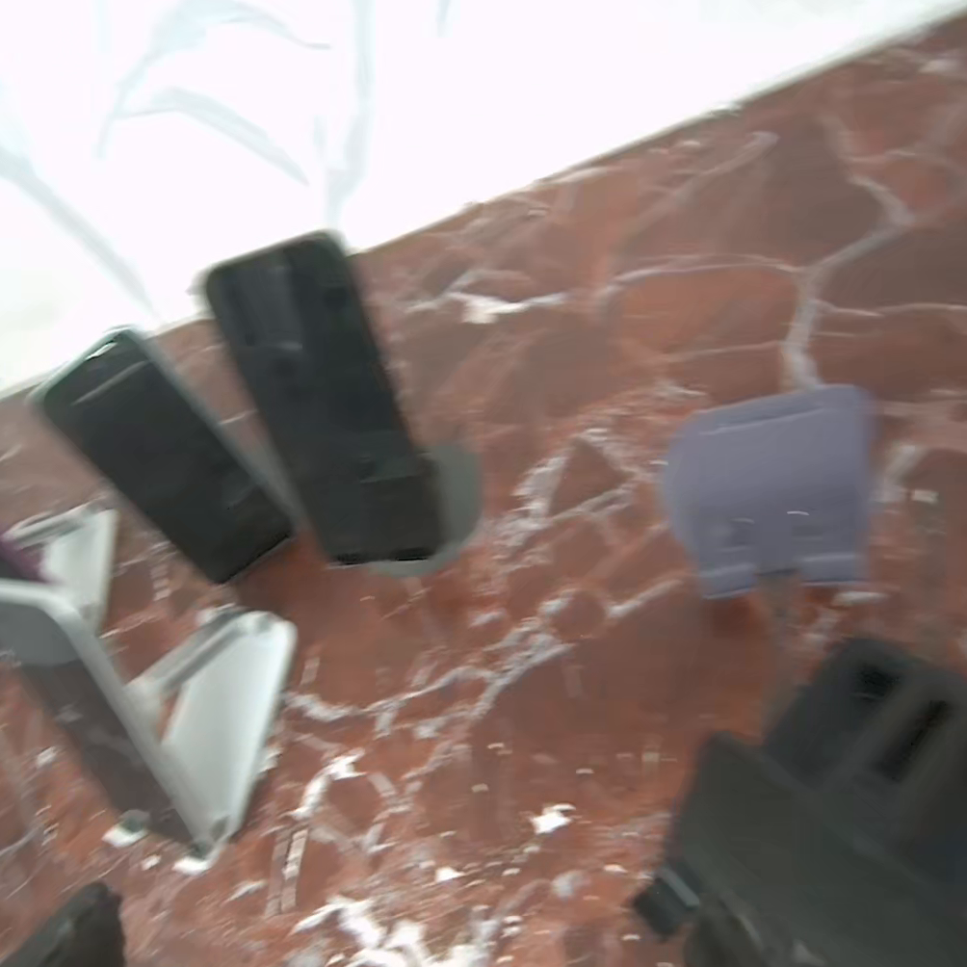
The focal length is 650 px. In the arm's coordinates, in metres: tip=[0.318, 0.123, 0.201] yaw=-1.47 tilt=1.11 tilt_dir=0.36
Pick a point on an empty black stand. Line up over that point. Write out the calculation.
Empty black stand: pixel (919, 751)
Spot straight below the gripper: (630, 960)
Offset right in the picture ~ 0.100 m
Offset up in the picture ~ 0.046 m
Picture right, in the arm's axes = (cos(yaw), sin(yaw)) = (cos(-1.47), sin(-1.47)) = (0.101, -0.995)
Picture up, in the arm's axes = (-sin(yaw), cos(yaw)) = (0.995, 0.101)
Move = offset right * picture right + offset up * picture up = 0.100 * (0.101, -0.995) + 0.046 * (0.995, 0.101) = (0.056, -0.095) m
New position = tip + move = (0.318, 0.123) + (0.056, -0.095) = (0.374, 0.028) m
Distance to move = sqrt(0.056**2 + (-0.095)**2) = 0.110 m
Lined up already (within 0.02 m)? 0.110 >= 0.02, so no
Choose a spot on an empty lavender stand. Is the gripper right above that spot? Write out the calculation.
Empty lavender stand: pixel (774, 491)
Spot straight below the gripper: (630, 960)
Offset right in the picture ~ 0.088 m
Offset up in the picture ~ 0.136 m
Picture right, in the arm's axes = (cos(yaw), sin(yaw)) = (cos(-1.47), sin(-1.47)) = (0.101, -0.995)
Picture up, in the arm's axes = (-sin(yaw), cos(yaw)) = (0.995, 0.101)
Move = offset right * picture right + offset up * picture up = 0.088 * (0.101, -0.995) + 0.136 * (0.995, 0.101) = (0.144, -0.074) m
New position = tip + move = (0.318, 0.123) + (0.144, -0.074) = (0.462, 0.049) m
Distance to move = sqrt(0.144**2 + (-0.074)**2) = 0.162 m
Lined up (within 0.02 m)? 0.162 >= 0.02, so no
